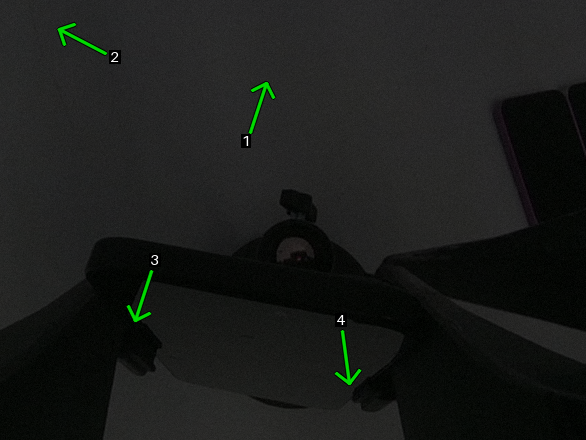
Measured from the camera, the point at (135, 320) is 14.0 cm away.
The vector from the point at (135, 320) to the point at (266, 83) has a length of 29.2 cm.
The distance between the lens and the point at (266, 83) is 40.0 cm.
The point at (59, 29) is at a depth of 36.1 cm.
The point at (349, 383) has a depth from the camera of 16.9 cm.
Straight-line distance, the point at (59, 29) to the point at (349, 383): 32.3 cm.
